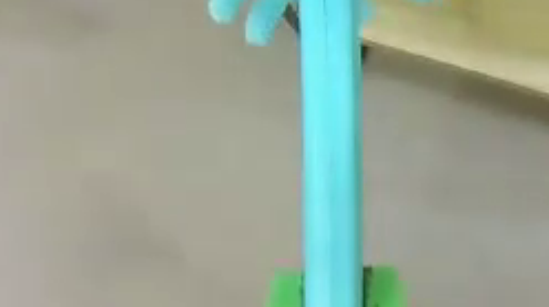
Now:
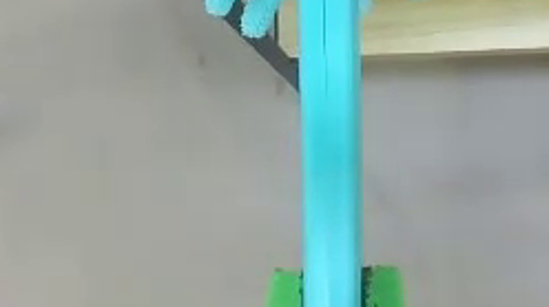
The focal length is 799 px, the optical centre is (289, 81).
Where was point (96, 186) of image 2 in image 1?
[152, 88]
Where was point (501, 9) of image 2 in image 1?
[472, 34]
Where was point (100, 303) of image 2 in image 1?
[119, 179]
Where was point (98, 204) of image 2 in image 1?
[148, 102]
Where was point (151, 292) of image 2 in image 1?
[161, 184]
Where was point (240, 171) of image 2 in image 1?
[264, 114]
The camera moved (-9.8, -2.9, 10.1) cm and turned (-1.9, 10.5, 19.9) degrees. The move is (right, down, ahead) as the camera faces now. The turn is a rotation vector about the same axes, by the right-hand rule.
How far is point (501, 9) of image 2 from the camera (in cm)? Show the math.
Match in image 1: (472, 34)
Lens distortion: too large to triangulate
Estimated depth: about 37.7 cm
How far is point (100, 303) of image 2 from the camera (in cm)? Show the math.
Match in image 1: (119, 179)
Lens distortion: too large to triangulate
Estimated depth: about 54.8 cm
